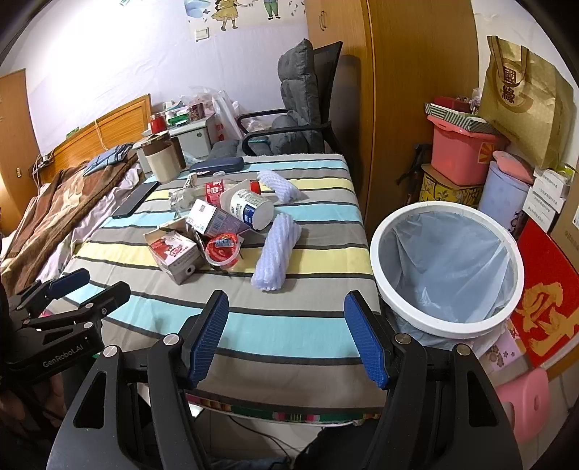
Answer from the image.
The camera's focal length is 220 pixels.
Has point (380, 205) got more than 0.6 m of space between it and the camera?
Yes

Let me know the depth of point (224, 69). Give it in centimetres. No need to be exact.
The camera is 104 cm from point (224, 69).

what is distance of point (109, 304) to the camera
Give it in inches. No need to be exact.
That's 5 in.

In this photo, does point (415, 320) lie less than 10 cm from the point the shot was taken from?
No

